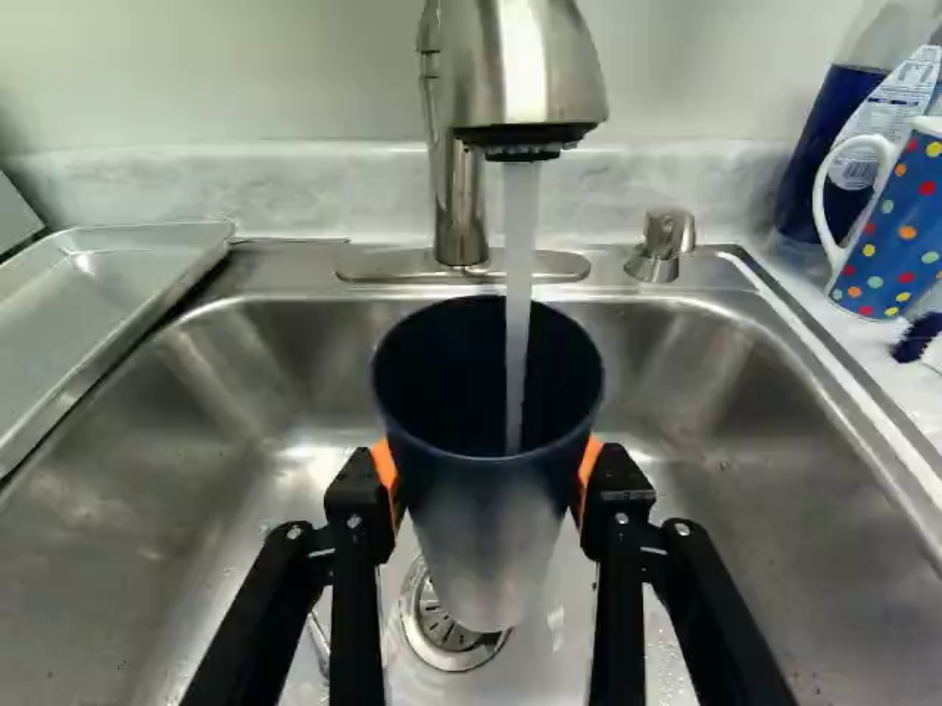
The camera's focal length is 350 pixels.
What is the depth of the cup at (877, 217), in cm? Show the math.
True size ≈ 14.8 cm
Edges: (877, 136), (877, 319)
Size in the image = 319 − 136 = 183 px
Distance from the camera = focal length × true size ÷ size in the image = 350 × 14.8 ÷ 183 = 28.3 cm
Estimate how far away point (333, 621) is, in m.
0.093
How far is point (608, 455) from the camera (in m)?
0.136
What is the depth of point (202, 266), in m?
0.342
